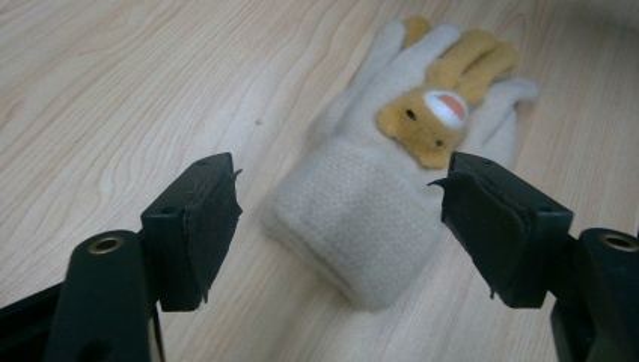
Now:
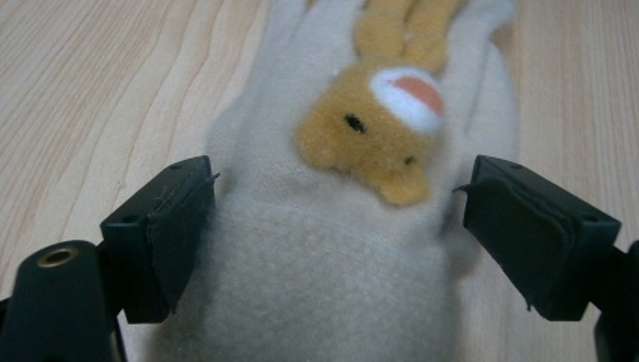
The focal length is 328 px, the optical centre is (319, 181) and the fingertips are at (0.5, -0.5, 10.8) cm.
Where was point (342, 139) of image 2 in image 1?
[402, 122]
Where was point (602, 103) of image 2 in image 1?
[576, 162]
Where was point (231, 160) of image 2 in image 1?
[338, 122]
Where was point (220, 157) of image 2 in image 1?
[332, 120]
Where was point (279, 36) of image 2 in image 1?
[380, 60]
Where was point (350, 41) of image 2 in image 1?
[424, 75]
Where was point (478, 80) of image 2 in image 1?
[501, 120]
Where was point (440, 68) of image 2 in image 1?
[478, 103]
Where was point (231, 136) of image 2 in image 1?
[342, 109]
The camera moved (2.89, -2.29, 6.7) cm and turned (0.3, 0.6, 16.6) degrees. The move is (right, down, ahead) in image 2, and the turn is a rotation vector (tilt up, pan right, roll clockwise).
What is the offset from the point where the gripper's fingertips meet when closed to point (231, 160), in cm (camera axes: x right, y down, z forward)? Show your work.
In image 1: (338, 122)
Lens distortion: small
Without the rotation = (338, 122) rotated by (-0.3, -0.6, -16.6) degrees = (317, 121)
Disparity in x = 317 − 231 = 86 px
Pixels from centre = 317 − 319 = -2 px
Depth = (focal length × move right − pixels from centre × move ahead) ÷ disparity = (328 × 2.89 − (-2) × 6.7) ÷ 86 = (947.92 − (-13.4)) ÷ 86 = 961.32 ÷ 86 = 11.2 cm
Right of the camera = (x − centre x) × depth ÷ focal length = (231 − 319) × 11.2 ÷ 328 = -3.0 cm
Down from the camera = (y − centre y) × depth ÷ focal length = (160 − 181) × 11.2 ÷ 328 = -0.7 cm
Offset = (right, down, depth) − fingertips = (-3.0, -0.7, 11.2) − (0.5, -0.5, 10.8) = (-3.5, -0.2, 0.4) cm
Between the fingers? maybe
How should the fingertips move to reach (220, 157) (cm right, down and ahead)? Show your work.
In image 1: (332, 120)
Lens distortion: small
Without the rotation = (332, 120) rotated by (-0.3, -0.6, -16.6) degrees = (311, 121)
Disparity in x = 311 − 220 = 91 px
Pixels from centre = 311 − 319 = -8 px
Depth = (focal length × move right − pixels from centre × move ahead) ÷ disparity = (328 × 2.89 − (-8) × 6.7) ÷ 91 = (947.92 − (-53.6)) ÷ 91 = 1001.52 ÷ 91 = 11.0 cm
Right of the camera = (x − centre x) × depth ÷ focal length = (220 − 319) × 11.0 ÷ 328 = -3.3 cm
Down from the camera = (y − centre y) × depth ÷ focal length = (157 − 181) × 11.0 ÷ 328 = -0.8 cm
Offset = (right, down, depth) − fingertips = (-3.3, -0.8, 11.0) − (0.5, -0.5, 10.8) = (-3.8, -0.3, 0.2) cm
Between the fingers? maybe
